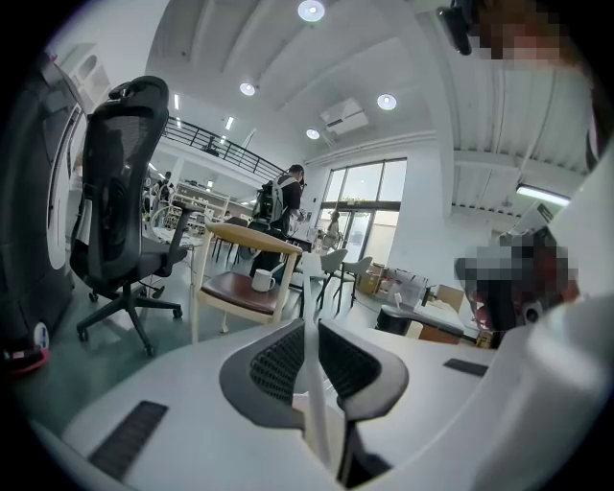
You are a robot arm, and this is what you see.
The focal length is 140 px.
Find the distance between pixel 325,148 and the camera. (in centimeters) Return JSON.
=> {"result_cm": 617}
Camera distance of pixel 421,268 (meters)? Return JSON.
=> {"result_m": 3.07}
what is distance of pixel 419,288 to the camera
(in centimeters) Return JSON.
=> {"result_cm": 274}
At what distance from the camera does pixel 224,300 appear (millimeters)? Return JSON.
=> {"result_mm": 498}
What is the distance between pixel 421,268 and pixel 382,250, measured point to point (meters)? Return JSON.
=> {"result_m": 1.36}
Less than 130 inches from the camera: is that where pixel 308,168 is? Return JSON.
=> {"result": false}
